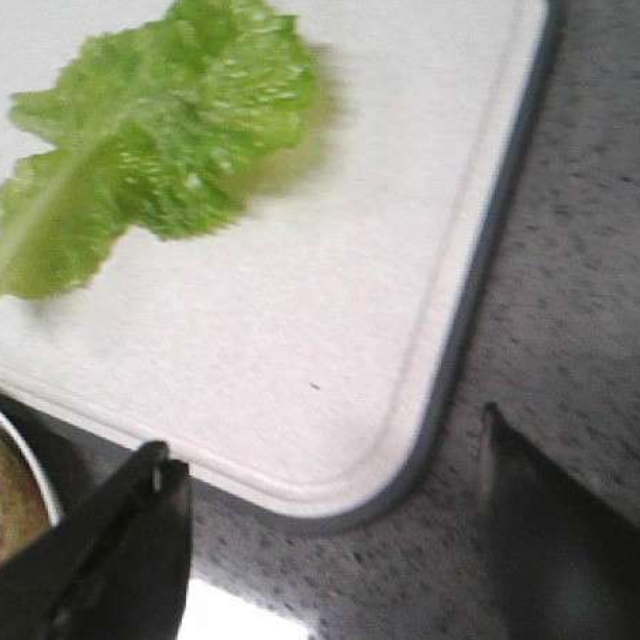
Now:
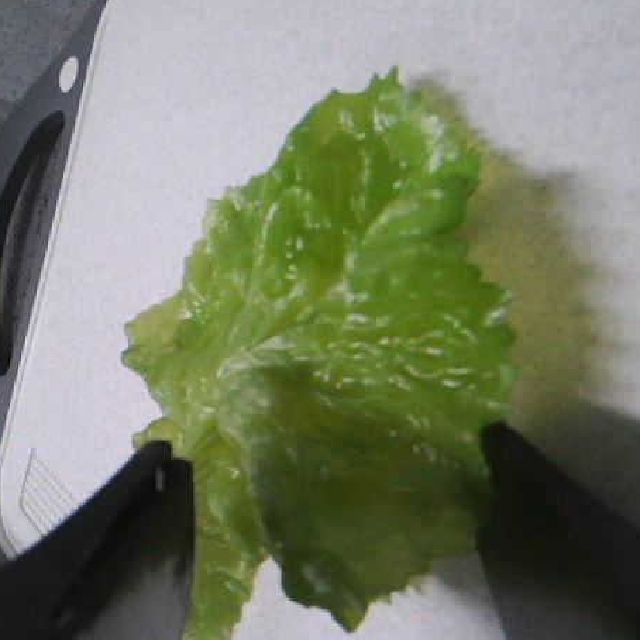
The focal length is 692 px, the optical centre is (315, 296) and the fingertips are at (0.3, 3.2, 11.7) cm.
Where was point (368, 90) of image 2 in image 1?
out of view
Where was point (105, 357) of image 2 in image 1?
out of view
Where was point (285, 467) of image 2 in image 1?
[189, 133]
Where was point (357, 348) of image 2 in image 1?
[226, 89]
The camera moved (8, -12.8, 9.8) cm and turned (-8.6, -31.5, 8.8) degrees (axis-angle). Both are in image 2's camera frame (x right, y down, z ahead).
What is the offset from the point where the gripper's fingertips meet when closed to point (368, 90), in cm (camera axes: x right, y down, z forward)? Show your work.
Same point in image 1: out of view, so can't triangulate
Depth by eye: about 15.0 cm
Right of the camera = (x - centre x) * depth / focal length = (368 - 315) * 15.0 / 692 = 1.1 cm
Down from the camera = (y - centre y) * depth / focal length = (90 - 296) * 15.0 / 692 = -4.5 cm
Offset = (right, down, depth) - fingertips = (1.1, -4.5, 15.0) - (0.3, 3.2, 11.7) = (0.8, -7.7, 3.3) cm
Between the fingers? no
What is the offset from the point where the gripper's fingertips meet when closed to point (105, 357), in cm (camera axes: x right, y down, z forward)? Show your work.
Same point in image 1: out of view, so can't triangulate
Depth by eye: about 23.7 cm
Right of the camera = (x - centre x) * depth / focal length = (105 - 315) * 23.7 / 692 = -7.2 cm
Down from the camera = (y - centre y) * depth / focal length = (357 - 296) * 23.7 / 692 = 2.1 cm
Offset = (right, down, depth) - fingertips = (-7.2, 2.1, 23.7) - (0.3, 3.2, 11.7) = (-7.5, -1.1, 12.0) cm
Between the fingers? no
